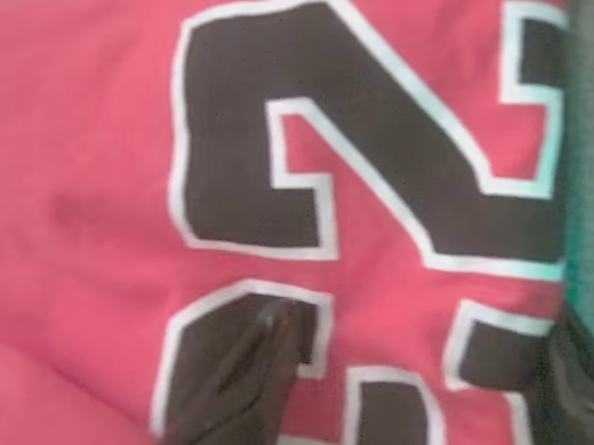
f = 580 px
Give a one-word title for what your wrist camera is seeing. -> Jersey
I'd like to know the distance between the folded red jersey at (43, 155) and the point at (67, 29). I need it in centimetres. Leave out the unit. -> 3.3
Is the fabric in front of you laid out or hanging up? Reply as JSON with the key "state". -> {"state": "laid out"}
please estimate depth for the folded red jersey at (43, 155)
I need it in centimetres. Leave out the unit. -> 15.3
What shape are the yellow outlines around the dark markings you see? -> The outlines are white, not yellow.
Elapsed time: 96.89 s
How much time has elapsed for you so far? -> 96.89 s have elapsed so far.
